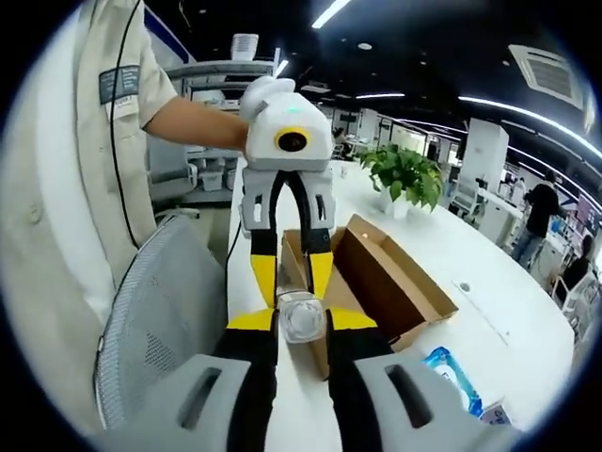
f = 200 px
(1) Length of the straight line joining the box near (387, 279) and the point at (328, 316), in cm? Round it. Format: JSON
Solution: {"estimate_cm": 26}
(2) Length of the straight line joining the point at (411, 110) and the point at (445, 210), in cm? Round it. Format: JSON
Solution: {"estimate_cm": 605}
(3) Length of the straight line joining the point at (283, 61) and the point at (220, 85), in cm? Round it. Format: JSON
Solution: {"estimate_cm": 169}
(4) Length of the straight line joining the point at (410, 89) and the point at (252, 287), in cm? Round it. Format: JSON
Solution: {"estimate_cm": 578}
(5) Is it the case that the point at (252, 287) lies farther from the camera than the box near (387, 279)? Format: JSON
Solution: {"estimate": true}
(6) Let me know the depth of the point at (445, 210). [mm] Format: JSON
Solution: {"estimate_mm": 969}
